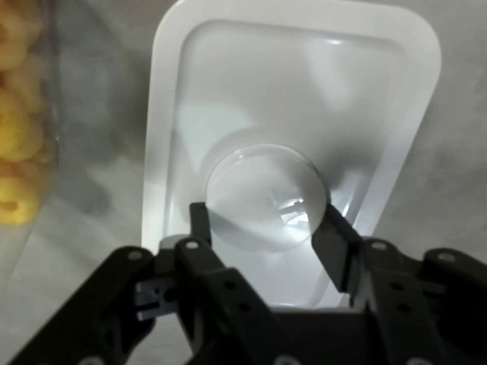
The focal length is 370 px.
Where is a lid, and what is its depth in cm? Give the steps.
Pixel: (292, 85)
Endpoints: (146, 142), (403, 160)
Size in the image = √((403 - 146)² + (160 - 142)²) = 258 px
Physical size ≈ 10.5 cm
Distance = focal length × physical size / size in the image = 370 × 10.5 / 258 = 15.1 cm
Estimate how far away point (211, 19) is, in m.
0.13
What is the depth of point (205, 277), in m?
0.10
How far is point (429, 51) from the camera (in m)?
0.13
